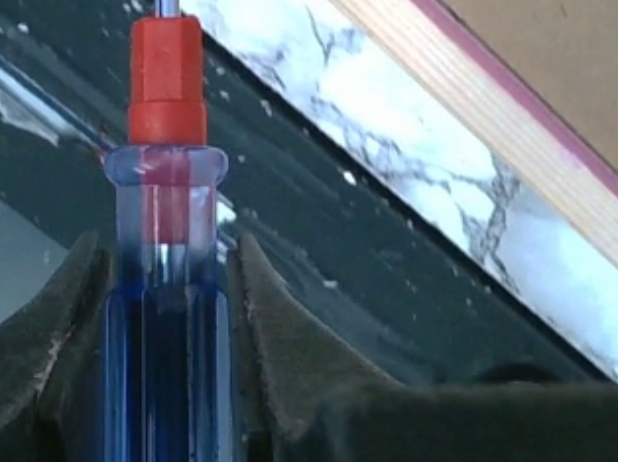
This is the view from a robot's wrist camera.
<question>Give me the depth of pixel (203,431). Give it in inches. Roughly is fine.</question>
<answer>5 inches.</answer>
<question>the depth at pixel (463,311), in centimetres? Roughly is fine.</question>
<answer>29 centimetres.</answer>
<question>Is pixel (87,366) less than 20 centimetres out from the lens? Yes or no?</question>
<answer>Yes.</answer>
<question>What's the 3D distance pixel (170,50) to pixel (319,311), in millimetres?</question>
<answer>183 millimetres.</answer>
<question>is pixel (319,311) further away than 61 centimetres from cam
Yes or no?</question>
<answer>No.</answer>
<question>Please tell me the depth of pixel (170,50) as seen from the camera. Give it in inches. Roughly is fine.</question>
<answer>5 inches.</answer>
